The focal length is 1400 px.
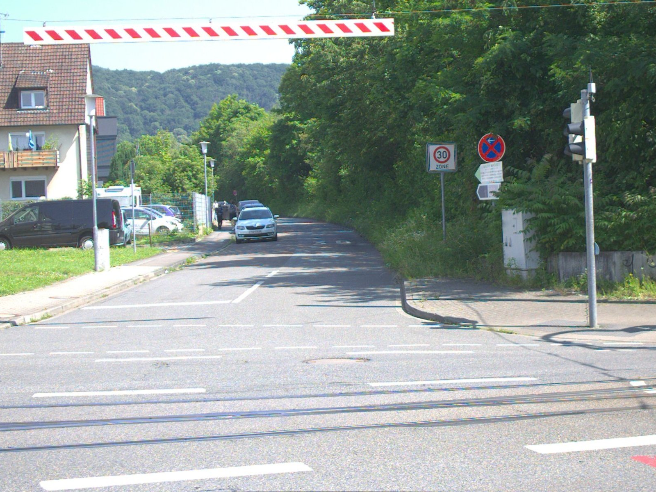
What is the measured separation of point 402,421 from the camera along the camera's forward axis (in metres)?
10.00

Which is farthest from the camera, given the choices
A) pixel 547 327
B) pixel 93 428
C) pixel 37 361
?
pixel 547 327

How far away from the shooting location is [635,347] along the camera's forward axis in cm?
1745

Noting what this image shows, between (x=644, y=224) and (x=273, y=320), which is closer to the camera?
(x=273, y=320)

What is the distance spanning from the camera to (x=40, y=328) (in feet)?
69.2

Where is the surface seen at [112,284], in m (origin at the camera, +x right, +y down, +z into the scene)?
(-4.64, 0.83, 30.26)

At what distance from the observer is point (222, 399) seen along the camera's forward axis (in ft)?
38.0

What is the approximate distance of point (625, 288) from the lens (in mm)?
23430

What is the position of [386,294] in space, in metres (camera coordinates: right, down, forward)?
(1.09, 0.90, 25.99)

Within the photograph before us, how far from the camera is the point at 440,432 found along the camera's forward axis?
9357 mm

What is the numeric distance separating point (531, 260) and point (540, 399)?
46.7 feet

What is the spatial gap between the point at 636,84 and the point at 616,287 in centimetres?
354

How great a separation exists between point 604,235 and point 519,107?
8886mm

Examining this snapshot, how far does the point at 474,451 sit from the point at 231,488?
1699mm

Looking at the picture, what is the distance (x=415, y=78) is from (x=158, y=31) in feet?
54.8

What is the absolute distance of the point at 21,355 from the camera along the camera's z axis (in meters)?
17.4

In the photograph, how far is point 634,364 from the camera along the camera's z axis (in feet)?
46.9

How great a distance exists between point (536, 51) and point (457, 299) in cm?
670

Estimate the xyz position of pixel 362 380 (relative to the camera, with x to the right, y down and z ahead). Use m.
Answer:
(0.32, 1.26, 13.25)

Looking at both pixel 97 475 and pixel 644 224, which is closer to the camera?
pixel 97 475

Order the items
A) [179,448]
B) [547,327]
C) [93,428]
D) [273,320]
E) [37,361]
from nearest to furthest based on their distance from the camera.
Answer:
[179,448], [93,428], [37,361], [547,327], [273,320]

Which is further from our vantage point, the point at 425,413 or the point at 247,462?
the point at 425,413

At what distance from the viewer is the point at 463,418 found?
10.1 m
